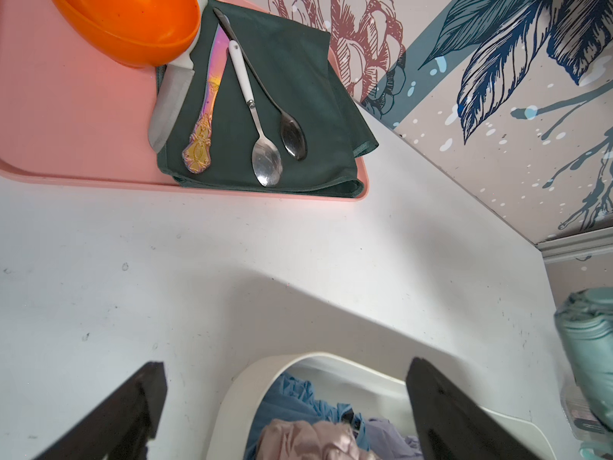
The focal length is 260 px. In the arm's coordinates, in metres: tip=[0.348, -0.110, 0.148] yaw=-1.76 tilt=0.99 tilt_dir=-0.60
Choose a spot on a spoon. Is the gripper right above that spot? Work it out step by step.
Spoon: at (290, 130)
Where the gripper would land: (198, 357)
Gap right in the picture ≈ 0.074 m
Gap up in the picture ≈ 0.230 m
Picture right, in the arm's axes = (cos(yaw), sin(yaw)) = (cos(-1.76), sin(-1.76)) = (-0.188, -0.982)
Picture up, in the arm's axes = (-sin(yaw), cos(yaw)) = (0.982, -0.188)
Move = gap right * picture right + gap up * picture up = 0.074 * (-0.188, -0.982) + 0.230 * (0.982, -0.188) = (0.212, -0.116) m
New position = tip + move = (0.348, -0.110) + (0.212, -0.116) = (0.560, -0.226) m
Distance to move = sqrt(0.212^2 + (-0.116)^2) = 0.242 m
Lined up (within 0.02 m)? 0.242 >= 0.02, so no
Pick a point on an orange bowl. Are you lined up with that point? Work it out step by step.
Orange bowl: at (142, 32)
Where the gripper would land: (198, 357)
Gap right in the picture ≈ -0.090 m
Gap up in the picture ≈ 0.251 m
Picture right, in the arm's axes = (cos(yaw), sin(yaw)) = (cos(-1.76), sin(-1.76)) = (-0.188, -0.982)
Picture up, in the arm's axes = (-sin(yaw), cos(yaw)) = (0.982, -0.188)
Move = gap right * picture right + gap up * picture up = -0.090 * (-0.188, -0.982) + 0.251 * (0.982, -0.188) = (0.263, 0.041) m
New position = tip + move = (0.348, -0.110) + (0.263, 0.041) = (0.611, -0.069) m
Distance to move = sqrt(0.263^2 + 0.041^2) = 0.266 m
Lined up (within 0.02 m)? 0.266 >= 0.02, so no
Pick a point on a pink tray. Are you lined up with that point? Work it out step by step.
Pink tray: at (58, 109)
Where the gripper would land: (198, 357)
Gap right in the picture ≈ -0.131 m
Gap up in the picture ≈ 0.168 m
Picture right, in the arm's axes = (cos(yaw), sin(yaw)) = (cos(-1.76), sin(-1.76)) = (-0.188, -0.982)
Picture up, in the arm's axes = (-sin(yaw), cos(yaw)) = (0.982, -0.188)
Move = gap right * picture right + gap up * picture up = -0.131 * (-0.188, -0.982) + 0.168 * (0.982, -0.188) = (0.190, 0.097) m
New position = tip + move = (0.348, -0.110) + (0.190, 0.097) = (0.538, -0.013) m
Distance to move = sqrt(0.190^2 + 0.097^2) = 0.213 m
Lined up (within 0.02 m)? 0.213 >= 0.02, so no
